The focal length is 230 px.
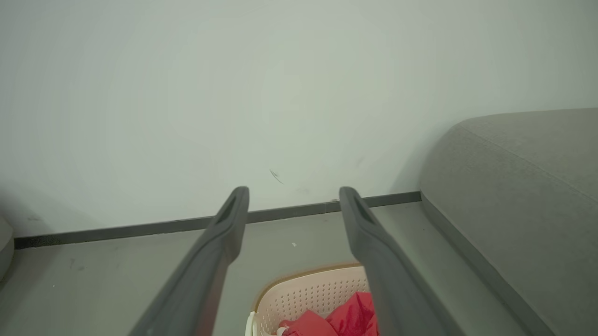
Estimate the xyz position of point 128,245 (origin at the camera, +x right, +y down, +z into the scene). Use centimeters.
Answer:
(-50.0, 24.6, 64.9)

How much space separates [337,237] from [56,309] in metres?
0.721

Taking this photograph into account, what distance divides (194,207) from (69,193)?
13.30 inches

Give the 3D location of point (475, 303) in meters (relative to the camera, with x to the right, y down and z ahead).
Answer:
(0.418, 0.336, 0.515)

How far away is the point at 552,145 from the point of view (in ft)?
1.375

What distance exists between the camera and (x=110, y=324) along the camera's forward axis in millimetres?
468

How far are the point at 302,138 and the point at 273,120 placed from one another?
9.6cm

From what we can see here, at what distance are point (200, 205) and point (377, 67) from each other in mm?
635

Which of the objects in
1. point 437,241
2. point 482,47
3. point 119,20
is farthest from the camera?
point 437,241

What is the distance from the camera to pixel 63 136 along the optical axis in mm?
527

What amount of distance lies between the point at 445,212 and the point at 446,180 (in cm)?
8.8

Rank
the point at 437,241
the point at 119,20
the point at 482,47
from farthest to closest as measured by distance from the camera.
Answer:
the point at 437,241 → the point at 482,47 → the point at 119,20

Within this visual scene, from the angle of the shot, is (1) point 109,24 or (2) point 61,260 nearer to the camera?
(1) point 109,24

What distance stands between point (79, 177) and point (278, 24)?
0.654 metres

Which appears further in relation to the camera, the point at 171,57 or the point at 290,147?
the point at 290,147

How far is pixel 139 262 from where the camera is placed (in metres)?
0.606

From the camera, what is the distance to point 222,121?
0.571 metres

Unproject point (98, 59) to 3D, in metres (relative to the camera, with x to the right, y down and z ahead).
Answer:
(-0.423, -0.215, 0.458)

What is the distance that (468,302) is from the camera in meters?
0.519

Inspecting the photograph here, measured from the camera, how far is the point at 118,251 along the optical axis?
630 mm

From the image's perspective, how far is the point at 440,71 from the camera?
22.60 inches

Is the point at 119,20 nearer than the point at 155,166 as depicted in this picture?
Yes

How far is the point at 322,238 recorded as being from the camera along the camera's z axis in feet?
2.244
